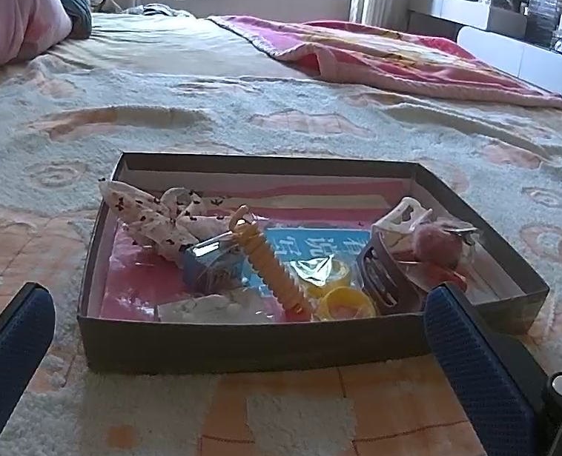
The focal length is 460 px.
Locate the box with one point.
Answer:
(238, 349)

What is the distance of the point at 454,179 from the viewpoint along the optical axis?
1.767 feet

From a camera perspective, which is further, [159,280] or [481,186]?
[481,186]

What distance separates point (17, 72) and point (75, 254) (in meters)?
0.598

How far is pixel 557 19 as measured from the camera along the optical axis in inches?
76.14

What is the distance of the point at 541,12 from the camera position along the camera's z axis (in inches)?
79.89

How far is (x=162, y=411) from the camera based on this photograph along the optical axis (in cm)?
21.4

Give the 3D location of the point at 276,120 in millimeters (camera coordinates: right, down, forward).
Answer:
(-6, -154, 644)

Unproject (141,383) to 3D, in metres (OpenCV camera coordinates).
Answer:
(-0.072, 0.085, 0.228)

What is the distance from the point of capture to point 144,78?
2.471 ft

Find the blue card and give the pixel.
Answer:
(331, 250)

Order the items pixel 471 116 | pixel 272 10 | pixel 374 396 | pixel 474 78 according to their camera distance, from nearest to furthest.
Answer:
pixel 374 396, pixel 471 116, pixel 474 78, pixel 272 10

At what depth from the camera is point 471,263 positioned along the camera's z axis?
36.1 centimetres

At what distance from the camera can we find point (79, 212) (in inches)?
14.83

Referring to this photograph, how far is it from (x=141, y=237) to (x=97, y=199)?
0.135 m

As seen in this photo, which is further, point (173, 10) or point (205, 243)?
point (173, 10)

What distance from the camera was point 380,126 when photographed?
682 millimetres

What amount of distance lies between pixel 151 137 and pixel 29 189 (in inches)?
7.32

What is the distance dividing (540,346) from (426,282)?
3.99 inches
